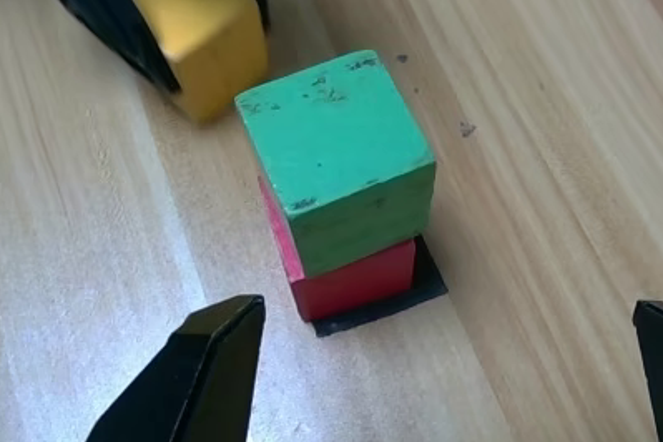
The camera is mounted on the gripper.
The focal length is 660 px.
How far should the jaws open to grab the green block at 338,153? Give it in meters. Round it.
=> 0.04 m.
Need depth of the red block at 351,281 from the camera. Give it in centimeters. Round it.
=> 21 cm.
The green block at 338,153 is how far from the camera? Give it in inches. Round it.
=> 6 in.
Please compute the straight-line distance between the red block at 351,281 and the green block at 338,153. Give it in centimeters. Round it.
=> 6 cm.
